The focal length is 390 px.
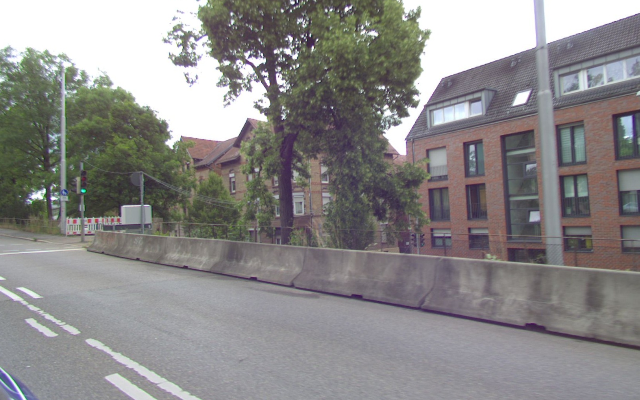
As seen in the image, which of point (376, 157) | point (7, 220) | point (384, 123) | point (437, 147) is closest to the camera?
point (376, 157)

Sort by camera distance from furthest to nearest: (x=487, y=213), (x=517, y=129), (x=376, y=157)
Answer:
(x=487, y=213), (x=517, y=129), (x=376, y=157)

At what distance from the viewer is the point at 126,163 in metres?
26.9

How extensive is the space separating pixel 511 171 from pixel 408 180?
15.3m

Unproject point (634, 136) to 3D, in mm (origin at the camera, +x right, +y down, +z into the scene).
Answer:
(15613, -3083, 18990)

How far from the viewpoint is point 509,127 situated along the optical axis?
2338cm

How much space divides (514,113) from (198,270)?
20.7 metres

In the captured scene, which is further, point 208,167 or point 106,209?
point 208,167

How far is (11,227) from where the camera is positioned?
38.9 metres

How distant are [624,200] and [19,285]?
24658 mm

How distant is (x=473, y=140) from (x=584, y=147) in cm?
625

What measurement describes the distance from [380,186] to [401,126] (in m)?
4.18

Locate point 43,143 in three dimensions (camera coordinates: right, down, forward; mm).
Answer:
(-25247, -5019, 36651)

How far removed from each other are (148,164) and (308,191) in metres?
15.1

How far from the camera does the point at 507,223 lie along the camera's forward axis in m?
23.5

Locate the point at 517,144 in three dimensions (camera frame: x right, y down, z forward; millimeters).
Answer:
(13136, -3583, 25626)

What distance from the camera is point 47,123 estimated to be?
32524mm

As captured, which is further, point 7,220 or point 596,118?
point 7,220

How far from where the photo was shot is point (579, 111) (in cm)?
2054

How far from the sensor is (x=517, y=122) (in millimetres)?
23034

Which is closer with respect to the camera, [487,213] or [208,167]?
[487,213]

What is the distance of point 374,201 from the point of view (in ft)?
47.3

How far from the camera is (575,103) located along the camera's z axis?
20.7 metres
